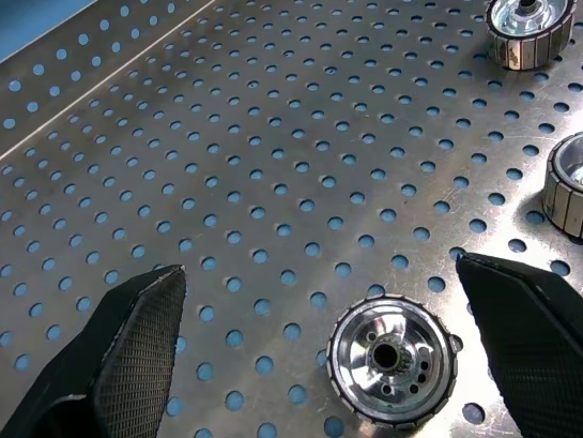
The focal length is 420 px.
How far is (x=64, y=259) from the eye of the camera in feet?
0.687

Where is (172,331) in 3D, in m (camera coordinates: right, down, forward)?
(-0.027, 0.025, 0.095)

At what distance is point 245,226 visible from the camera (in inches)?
7.88

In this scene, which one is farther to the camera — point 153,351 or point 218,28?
point 218,28

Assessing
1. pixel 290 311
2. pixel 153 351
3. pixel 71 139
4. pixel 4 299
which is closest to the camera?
pixel 153 351

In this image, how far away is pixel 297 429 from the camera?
0.149 metres

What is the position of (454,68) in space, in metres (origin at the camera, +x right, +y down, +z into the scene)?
(0.087, -0.081, 0.228)

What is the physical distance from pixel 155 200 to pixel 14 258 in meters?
0.079

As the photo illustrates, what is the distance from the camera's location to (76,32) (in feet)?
0.871

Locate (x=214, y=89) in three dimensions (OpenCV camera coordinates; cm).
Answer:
(-4.7, -7.9, 25.9)

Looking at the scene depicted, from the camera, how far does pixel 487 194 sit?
186 mm

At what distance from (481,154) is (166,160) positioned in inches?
6.34

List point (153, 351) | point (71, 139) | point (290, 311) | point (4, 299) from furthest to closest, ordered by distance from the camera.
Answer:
point (71, 139), point (4, 299), point (290, 311), point (153, 351)

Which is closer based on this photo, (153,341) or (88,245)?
(153,341)

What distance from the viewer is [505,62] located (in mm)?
220

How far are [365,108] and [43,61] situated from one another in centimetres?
20.0

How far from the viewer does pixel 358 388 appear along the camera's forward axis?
140 mm

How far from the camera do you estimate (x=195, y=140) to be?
0.237 meters

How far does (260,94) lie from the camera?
248mm

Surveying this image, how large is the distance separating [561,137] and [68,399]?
213 millimetres

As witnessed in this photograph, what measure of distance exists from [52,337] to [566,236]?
0.726ft

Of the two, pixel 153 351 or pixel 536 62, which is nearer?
pixel 153 351

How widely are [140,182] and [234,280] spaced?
0.084 m
